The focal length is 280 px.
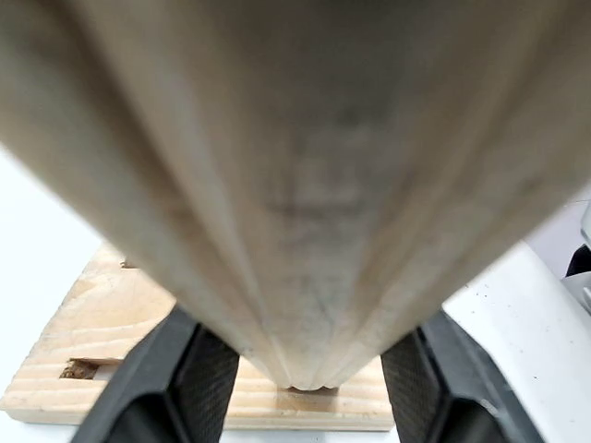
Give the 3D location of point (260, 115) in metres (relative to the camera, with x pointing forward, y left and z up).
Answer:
(0.031, 0.005, 0.014)

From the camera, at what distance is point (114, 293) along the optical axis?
0.175 metres

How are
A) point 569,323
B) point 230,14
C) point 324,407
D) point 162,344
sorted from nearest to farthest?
point 230,14 → point 162,344 → point 324,407 → point 569,323

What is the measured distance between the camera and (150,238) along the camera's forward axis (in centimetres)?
4.3

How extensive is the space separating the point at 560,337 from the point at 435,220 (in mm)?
252

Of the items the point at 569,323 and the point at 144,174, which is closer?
the point at 144,174

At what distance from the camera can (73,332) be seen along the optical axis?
0.555ft

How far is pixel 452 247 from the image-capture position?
0.043m

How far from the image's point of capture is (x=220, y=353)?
0.231 feet

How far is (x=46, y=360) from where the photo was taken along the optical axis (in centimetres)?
16.4

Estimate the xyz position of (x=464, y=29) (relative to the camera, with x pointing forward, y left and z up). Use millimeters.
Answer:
(27, -15, 20)

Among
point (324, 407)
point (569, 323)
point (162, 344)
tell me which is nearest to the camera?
point (162, 344)

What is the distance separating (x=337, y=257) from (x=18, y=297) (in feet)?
0.983

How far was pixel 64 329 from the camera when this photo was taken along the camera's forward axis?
17.1 centimetres

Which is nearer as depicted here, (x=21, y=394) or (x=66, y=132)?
(x=66, y=132)

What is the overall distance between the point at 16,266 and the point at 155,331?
287 millimetres

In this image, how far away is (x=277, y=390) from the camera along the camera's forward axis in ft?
0.463

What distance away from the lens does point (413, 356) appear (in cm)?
6.2

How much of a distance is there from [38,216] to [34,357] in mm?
193

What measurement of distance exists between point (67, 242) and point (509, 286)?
399mm

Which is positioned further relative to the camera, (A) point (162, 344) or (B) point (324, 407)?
(B) point (324, 407)

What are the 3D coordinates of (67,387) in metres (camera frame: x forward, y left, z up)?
(0.155, 0.132, -0.081)
